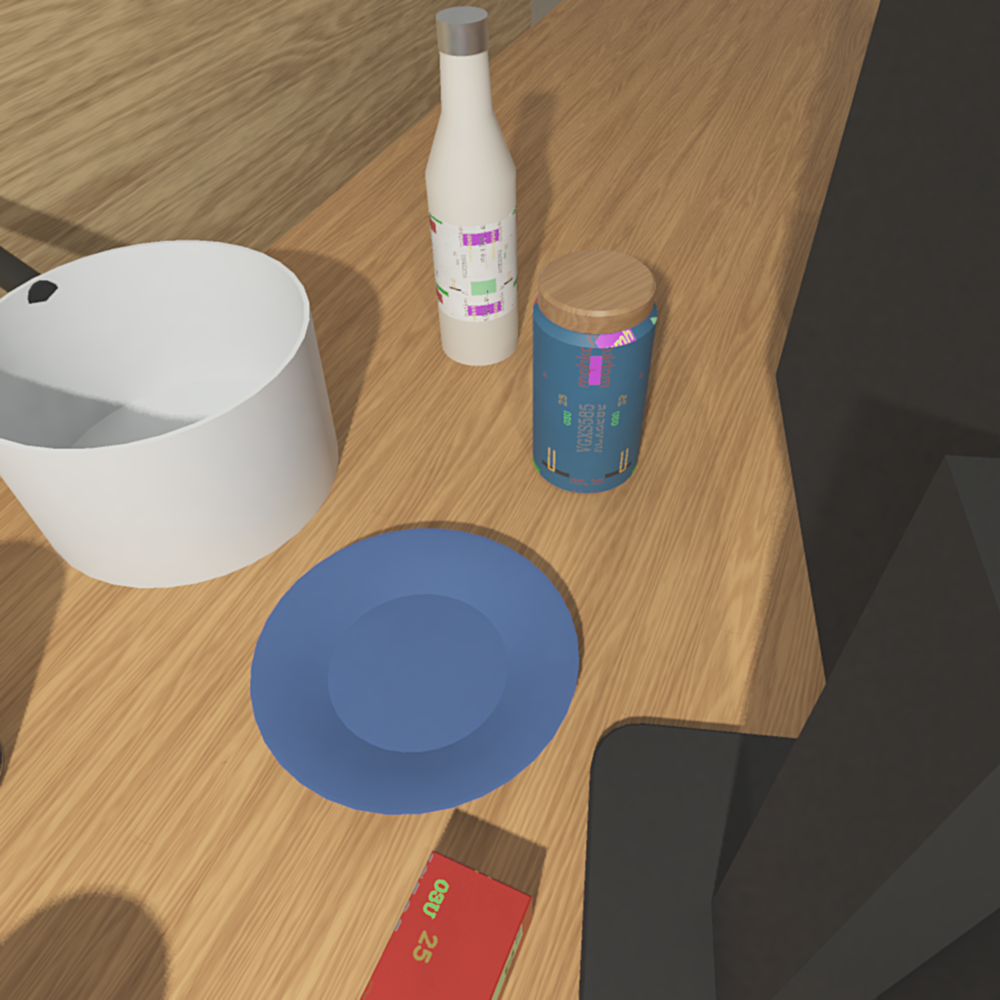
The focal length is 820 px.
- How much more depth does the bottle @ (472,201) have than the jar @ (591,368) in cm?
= 7.7
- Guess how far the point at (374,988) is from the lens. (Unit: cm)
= 31.3
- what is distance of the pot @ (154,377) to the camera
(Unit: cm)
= 59.8
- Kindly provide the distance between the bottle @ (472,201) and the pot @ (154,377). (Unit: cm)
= 26.6
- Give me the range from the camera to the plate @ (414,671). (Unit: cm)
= 44.0
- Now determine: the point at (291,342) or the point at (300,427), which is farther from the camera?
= point at (291,342)
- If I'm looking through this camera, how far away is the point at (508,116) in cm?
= 92.5
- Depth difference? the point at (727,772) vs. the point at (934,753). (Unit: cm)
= 24.2
